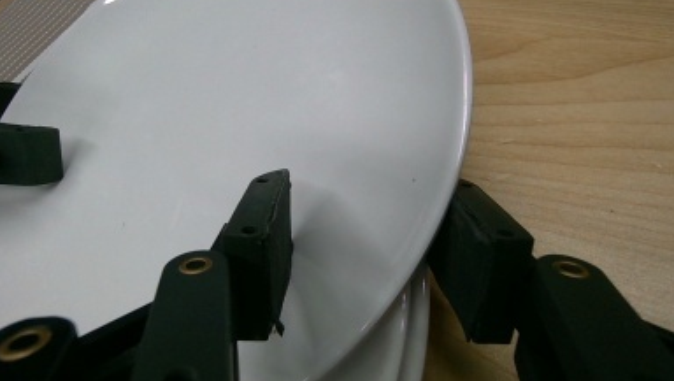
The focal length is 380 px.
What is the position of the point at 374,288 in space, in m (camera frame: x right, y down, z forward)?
(0.008, 0.022, 0.086)

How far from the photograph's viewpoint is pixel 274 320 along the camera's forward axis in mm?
77

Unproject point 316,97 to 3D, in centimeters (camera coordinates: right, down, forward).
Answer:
(-0.7, -3.3, 13.3)

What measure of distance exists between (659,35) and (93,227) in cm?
22.4

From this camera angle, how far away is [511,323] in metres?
0.074

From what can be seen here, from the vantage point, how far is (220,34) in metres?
0.171

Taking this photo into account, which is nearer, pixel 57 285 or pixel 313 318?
pixel 313 318

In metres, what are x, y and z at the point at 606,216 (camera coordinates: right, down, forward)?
(0.077, 0.008, 0.111)

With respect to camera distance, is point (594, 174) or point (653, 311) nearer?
point (653, 311)

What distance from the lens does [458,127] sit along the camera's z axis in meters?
0.092

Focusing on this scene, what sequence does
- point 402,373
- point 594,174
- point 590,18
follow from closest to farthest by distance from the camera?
point 402,373 < point 594,174 < point 590,18

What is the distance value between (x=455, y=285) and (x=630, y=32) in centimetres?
13.1

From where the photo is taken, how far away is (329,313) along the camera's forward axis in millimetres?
89

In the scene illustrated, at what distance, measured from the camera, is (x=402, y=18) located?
11.8 centimetres

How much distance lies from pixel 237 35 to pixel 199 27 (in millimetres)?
23

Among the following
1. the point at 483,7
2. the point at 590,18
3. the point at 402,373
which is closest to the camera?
the point at 402,373

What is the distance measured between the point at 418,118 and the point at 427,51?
20 mm

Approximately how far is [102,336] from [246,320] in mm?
24

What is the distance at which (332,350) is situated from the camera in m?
0.082

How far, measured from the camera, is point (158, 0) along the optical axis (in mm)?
186

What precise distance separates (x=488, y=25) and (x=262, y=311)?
0.156m

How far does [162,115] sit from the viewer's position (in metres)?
0.169

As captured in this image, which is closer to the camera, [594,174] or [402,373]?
[402,373]
